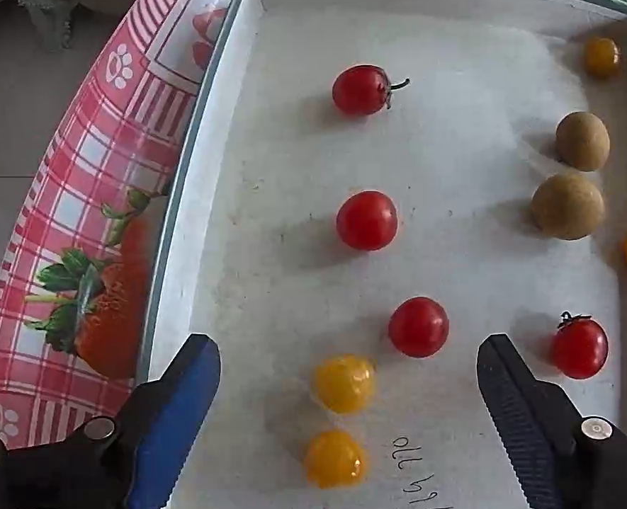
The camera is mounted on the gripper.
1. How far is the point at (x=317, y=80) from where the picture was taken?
18.6 cm.
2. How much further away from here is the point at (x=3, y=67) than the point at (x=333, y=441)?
87.9 cm.
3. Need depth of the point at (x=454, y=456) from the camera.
13.7 cm.
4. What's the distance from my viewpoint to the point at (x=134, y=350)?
16.1 cm.
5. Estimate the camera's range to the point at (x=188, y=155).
14.8 cm.
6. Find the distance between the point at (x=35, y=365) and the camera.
13.9 cm.
